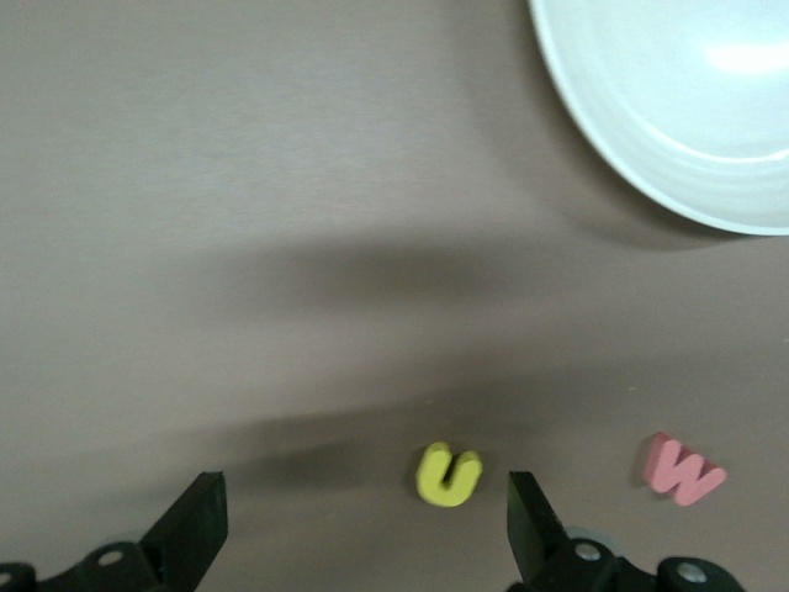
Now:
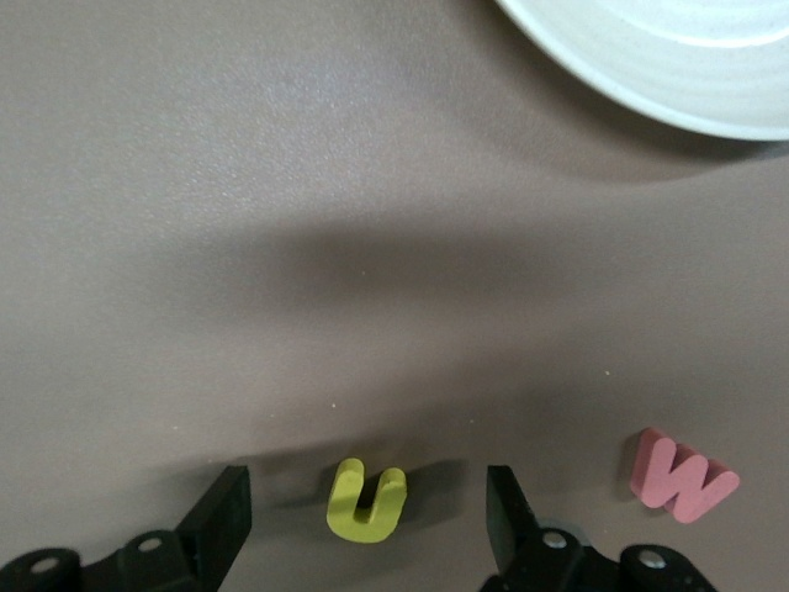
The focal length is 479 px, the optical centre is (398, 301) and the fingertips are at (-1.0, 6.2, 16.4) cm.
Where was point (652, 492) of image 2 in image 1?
[660, 481]
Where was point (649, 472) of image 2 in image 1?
[658, 466]
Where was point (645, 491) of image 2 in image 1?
[654, 480]
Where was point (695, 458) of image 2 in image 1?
[694, 456]
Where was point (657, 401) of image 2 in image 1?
[668, 412]
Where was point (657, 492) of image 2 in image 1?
[663, 481]
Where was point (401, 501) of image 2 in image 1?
[475, 477]
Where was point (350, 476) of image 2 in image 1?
[439, 455]
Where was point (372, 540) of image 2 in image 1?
[452, 504]
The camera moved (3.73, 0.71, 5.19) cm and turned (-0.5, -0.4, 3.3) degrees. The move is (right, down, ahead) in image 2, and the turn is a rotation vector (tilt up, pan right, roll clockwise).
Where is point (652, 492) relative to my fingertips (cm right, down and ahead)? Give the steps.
In image 1: (660, 481)
Lens distortion: small
Without the rotation = (660, 481) rotated by (0.5, 0.4, -3.3) degrees = (673, 461)
Shift in y = 461 - 492 = -31 px
Pixels from centre = 461 - 301 = 160 px
Depth = (focal length · move down - pixels from centre · move ahead) / shift = (479 · 0.71 - 160 · 5.19) / (-31) = (340.09 - 830.4) / (-31) = -490.31 / (-31) = 15.8 cm
Right of the camera ≈ 8.5 cm
Down from the camera ≈ 6.4 cm
From the fingertips = (right, down, depth) - fingertips = (8.5, 6.4, 15.8) - (-1.0, 6.2, 16.4) = (9.5, 0.2, -0.6) cm
Is that point where the fingertips would close? no
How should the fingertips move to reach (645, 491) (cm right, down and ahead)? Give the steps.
In image 1: (654, 480)
Lens distortion: small
Without the rotation = (654, 480) rotated by (0.5, 0.4, -3.3) degrees = (667, 461)
Shift in y = 461 - 491 = -30 px
Pixels from centre = 461 - 301 = 160 px
Depth = (focal length · move down - pixels from centre · move ahead) / shift = (479 · 0.71 - 160 · 5.19) / (-30) = (340.09 - 830.4) / (-30) = -490.31 / (-30) = 16.3 cm
Right of the camera = (x - centre x) · depth / focal length = (645 - 398) · 16.3 / 479 = 8.4 cm
Down from the camera = (y - centre y) · depth / focal length = (491 - 301) · 16.3 / 479 = 6.5 cm
From the fingertips = (right, down, depth) - fingertips = (8.4, 6.5, 16.3) - (-1.0, 6.2, 16.4) = (9.4, 0.3, -0.1) cm
Is that point where the fingertips would close? no
